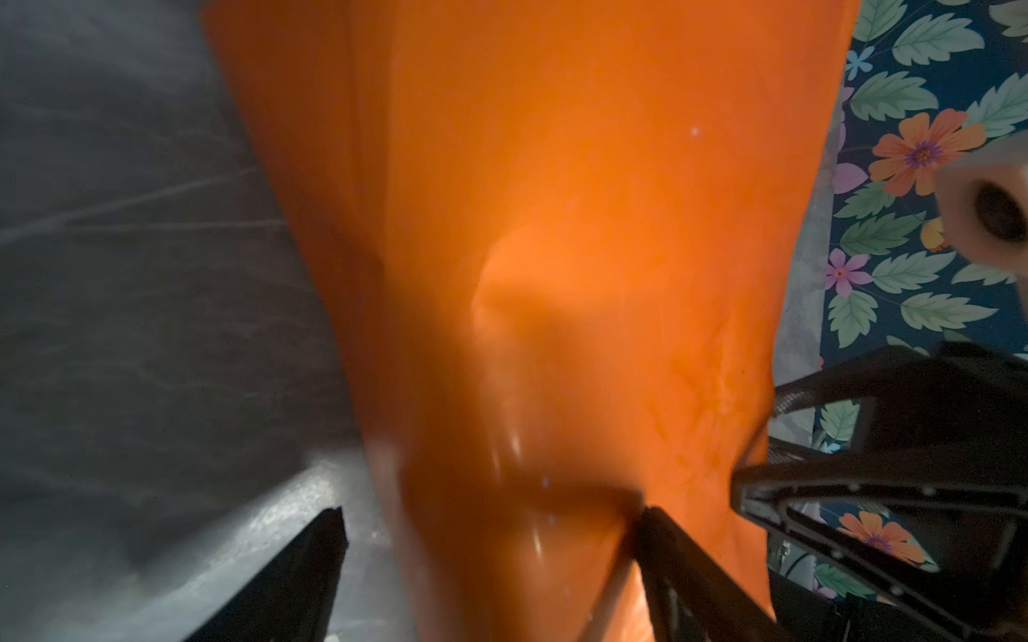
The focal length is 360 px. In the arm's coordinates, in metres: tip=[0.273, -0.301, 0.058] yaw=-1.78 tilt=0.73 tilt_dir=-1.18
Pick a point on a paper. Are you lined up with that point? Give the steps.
Paper: pixel (557, 222)
Going straight down, the gripper lands at: (491, 532)
Error right in the image: about -0.008 m (as if seen from straight overhead; perspective puts the point's pixel right of the landing spot)
Error up in the image: about 0.069 m
Image right, in the arm's axes = (cos(yaw), sin(yaw)) = (cos(-1.78), sin(-1.78)) = (-0.208, -0.978)
Image up, in the arm's axes = (-sin(yaw), cos(yaw)) = (0.978, -0.208)
Move = error right * image right + error up * image up = -0.008 * (-0.208, -0.978) + 0.069 * (0.978, -0.208) = (0.069, -0.007) m
Goal = tip + move = (0.273, -0.301) + (0.069, -0.007) = (0.342, -0.308) m
Distance to move = sqrt(0.069^2 + (-0.007)^2) = 0.069 m
Lined up (within 0.02 m)? 0.069 >= 0.02, so no
